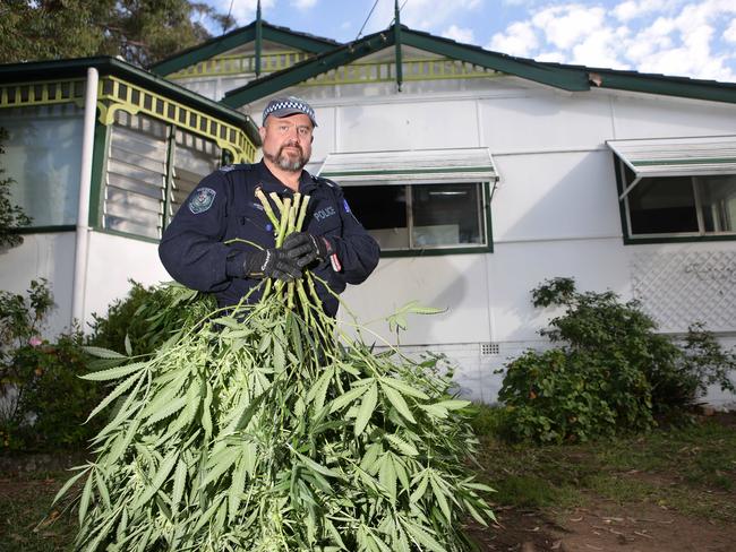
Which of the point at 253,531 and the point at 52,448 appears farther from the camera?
the point at 52,448

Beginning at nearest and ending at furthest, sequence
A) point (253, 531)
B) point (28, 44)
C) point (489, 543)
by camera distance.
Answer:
point (253, 531)
point (489, 543)
point (28, 44)

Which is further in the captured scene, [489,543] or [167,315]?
[489,543]

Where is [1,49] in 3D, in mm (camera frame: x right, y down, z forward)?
(-6119, -3792, 8555)

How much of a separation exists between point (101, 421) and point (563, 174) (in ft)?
21.2

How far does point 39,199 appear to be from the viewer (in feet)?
19.8

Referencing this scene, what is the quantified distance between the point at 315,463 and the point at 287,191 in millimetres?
1329

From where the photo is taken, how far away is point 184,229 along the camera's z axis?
2.12 metres

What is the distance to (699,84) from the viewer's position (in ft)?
22.9

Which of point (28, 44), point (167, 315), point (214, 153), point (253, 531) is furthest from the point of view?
point (28, 44)

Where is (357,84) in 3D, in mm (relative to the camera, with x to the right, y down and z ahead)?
(-164, -2925, 7805)

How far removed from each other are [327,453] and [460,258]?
19.6 feet

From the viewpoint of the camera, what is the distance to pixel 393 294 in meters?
7.20

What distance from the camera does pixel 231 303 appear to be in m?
2.11

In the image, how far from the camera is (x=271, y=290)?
1889 mm

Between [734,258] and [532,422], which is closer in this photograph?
[532,422]

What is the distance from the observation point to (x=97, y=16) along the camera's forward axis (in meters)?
12.9

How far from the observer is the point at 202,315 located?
2244 mm

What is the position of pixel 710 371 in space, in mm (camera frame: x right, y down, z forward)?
(4240, 1184, 6340)

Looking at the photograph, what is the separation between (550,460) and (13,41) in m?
10.1

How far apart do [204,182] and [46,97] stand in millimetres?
5160

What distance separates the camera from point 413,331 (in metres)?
7.07

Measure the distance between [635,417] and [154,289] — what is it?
212 inches
